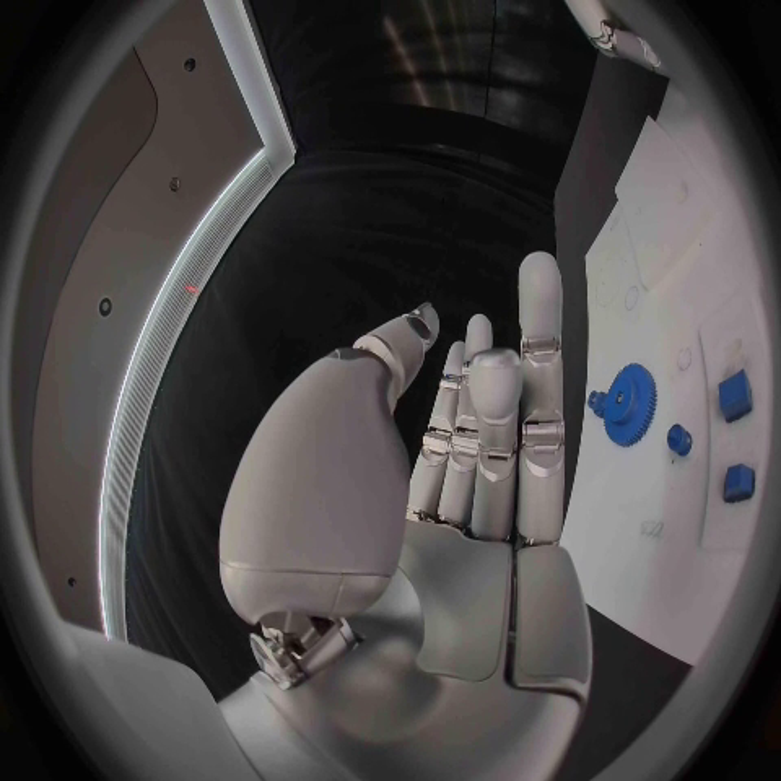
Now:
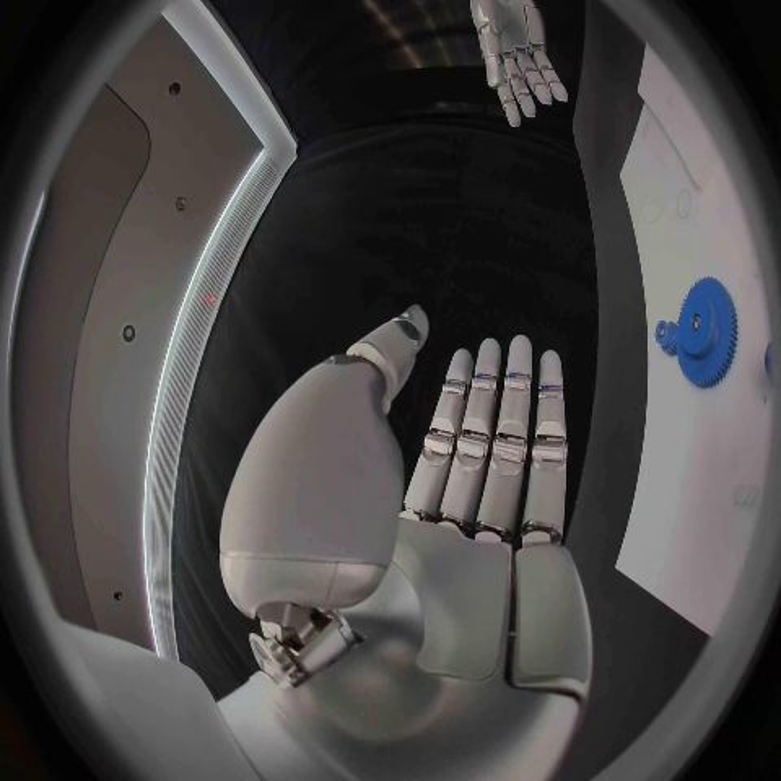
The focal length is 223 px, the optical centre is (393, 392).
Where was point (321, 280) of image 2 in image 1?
[304, 293]
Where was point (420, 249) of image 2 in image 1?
[401, 283]
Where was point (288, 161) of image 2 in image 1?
[285, 166]
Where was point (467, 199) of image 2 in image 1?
[450, 243]
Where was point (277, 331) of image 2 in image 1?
[255, 334]
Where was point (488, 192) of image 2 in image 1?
[470, 240]
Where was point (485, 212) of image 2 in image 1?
[465, 258]
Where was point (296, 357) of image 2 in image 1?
[273, 363]
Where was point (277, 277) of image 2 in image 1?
[260, 280]
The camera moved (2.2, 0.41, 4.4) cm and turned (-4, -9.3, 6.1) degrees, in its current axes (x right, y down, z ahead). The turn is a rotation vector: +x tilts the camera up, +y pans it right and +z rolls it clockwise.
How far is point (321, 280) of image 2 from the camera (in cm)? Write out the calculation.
Same point in image 1: (304, 293)
Lens distortion: too large to triangulate
Depth: about 73.7 cm
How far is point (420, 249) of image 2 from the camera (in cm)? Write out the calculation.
Same point in image 1: (401, 283)
Lens distortion: too large to triangulate
Depth: about 59.5 cm
